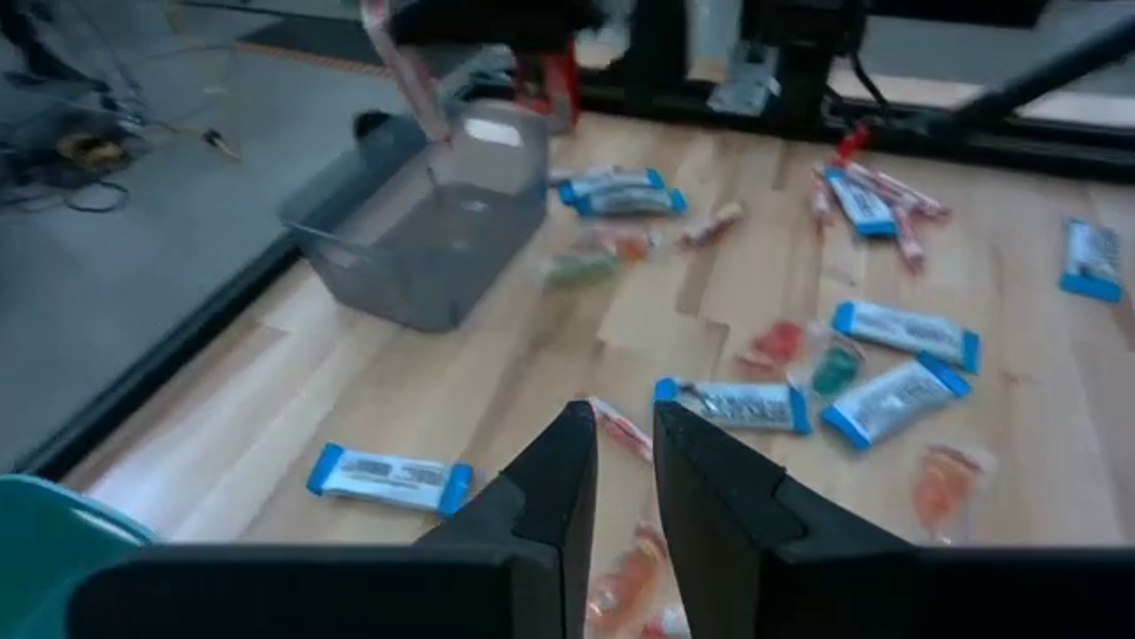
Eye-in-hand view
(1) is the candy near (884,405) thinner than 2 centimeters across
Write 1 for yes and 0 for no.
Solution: 0
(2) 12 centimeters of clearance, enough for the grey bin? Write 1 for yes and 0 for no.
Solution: 0
